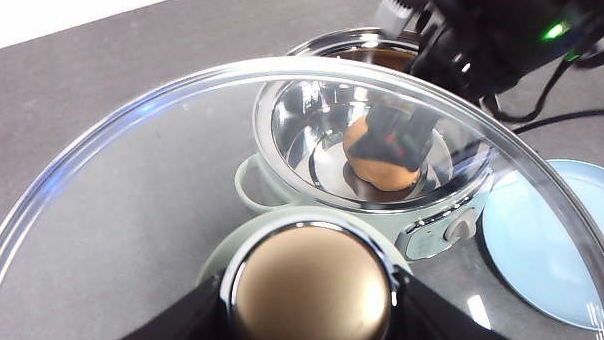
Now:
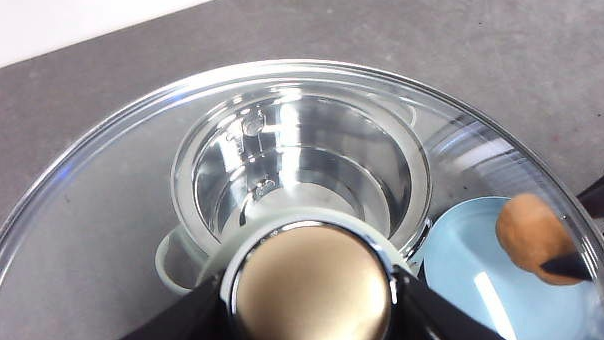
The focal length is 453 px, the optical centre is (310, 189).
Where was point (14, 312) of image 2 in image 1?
[110, 223]
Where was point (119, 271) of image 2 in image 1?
[199, 198]
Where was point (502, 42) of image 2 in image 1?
hidden
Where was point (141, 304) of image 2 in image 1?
[216, 227]
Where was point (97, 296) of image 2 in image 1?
[179, 217]
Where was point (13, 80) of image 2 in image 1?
[117, 28]
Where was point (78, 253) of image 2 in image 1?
[165, 180]
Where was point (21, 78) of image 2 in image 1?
[124, 27]
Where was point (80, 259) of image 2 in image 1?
[167, 185]
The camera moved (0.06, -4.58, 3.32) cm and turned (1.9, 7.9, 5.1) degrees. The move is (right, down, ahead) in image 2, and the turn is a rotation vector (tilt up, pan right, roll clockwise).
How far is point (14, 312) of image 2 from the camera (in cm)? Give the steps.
Same point in image 1: (110, 223)
Lens distortion: small
With the camera's turn undone = (110, 223) rotated by (-1.9, -7.9, -5.1) degrees = (34, 263)
Disparity in y = 263 − 312 = -49 px
Pixels from centre = 263 − 189 = 74 px
Depth = (focal length × move down − pixels from centre × move ahead) / disparity = (453 × (-4.58) − 74 × 3.32) / (-49) = (-2074.74 − 245.68) / (-49) = -2320.42 / (-49) = 47.4 cm
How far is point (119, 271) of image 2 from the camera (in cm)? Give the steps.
Same point in image 1: (199, 198)
Lens distortion: small
With the camera's turn undone = (199, 198) rotated by (-1.9, -7.9, -5.1) degrees = (132, 227)
Disparity in y = 227 − 271 = -44 px
Pixels from centre = 227 − 189 = 38 px
Depth = (focal length × move down − pixels from centre × move ahead) / disparity = (453 × (-4.58) − 38 × 3.32) / (-44) = (-2074.74 − 126.16) / (-44) = -2200.9 / (-44) = 50.0 cm
